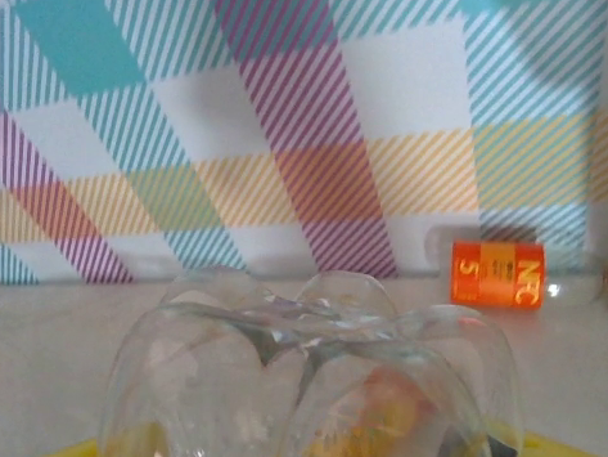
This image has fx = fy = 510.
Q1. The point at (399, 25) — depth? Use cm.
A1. 36.5

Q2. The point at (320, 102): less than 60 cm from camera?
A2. Yep.

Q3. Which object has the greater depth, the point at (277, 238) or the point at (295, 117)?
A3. point at (277, 238)

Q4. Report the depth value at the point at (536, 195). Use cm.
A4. 43.5

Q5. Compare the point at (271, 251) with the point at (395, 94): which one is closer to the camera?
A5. point at (395, 94)

